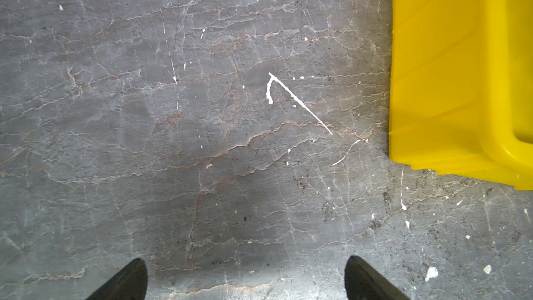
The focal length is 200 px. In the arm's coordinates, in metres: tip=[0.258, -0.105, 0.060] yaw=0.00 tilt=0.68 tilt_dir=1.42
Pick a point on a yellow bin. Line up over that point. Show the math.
Yellow bin: at (464, 77)
Spot straight below the gripper: (235, 252)
Error right in the picture ≈ 0.128 m
Error up in the picture ≈ 0.098 m
Picture right, in the arm's axes = (cos(yaw), sin(yaw)) = (cos(0.00), sin(0.00)) = (1.000, 0.000)
Picture up, in the arm's axes = (-sin(yaw), cos(yaw)) = (0.000, 1.000)
Move = error right × picture right + error up × picture up = 0.128 × (1.000, 0.000) + 0.098 × (0.000, 1.000) = (0.128, 0.098) m
New position = tip + move = (0.258, -0.105) + (0.128, 0.098) = (0.386, -0.007) m
Distance to move = √(0.128² + 0.098²) = 0.161 m
Lined up before moving (within 0.02 m)? 0.161 ≥ 0.02, so no
